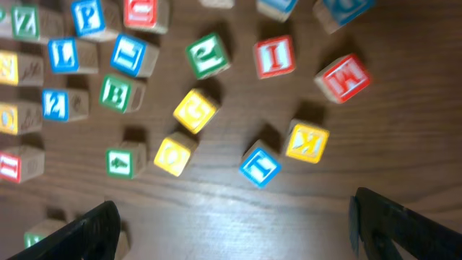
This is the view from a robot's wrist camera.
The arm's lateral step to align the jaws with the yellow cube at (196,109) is 3 cm left.
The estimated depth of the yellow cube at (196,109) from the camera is 22 cm.
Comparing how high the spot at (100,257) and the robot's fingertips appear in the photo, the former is lower.
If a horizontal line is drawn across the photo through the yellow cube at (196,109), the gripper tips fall below it.
